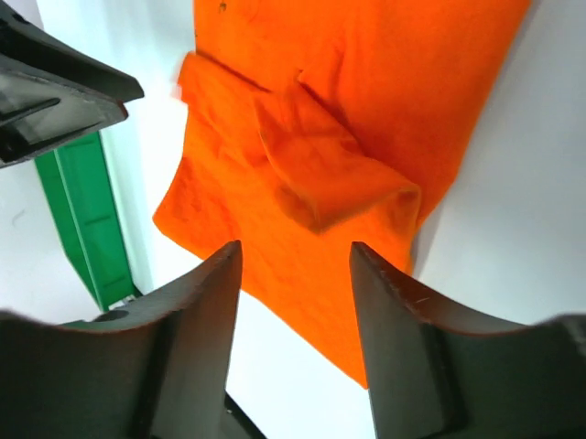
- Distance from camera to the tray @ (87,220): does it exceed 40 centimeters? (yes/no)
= Yes
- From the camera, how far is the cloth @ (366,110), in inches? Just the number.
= 7.1
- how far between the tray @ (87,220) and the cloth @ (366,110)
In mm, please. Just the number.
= 528
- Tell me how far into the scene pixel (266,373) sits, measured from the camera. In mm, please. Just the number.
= 374
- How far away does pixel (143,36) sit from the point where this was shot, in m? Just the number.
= 0.363
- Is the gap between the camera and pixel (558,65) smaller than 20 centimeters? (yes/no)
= Yes
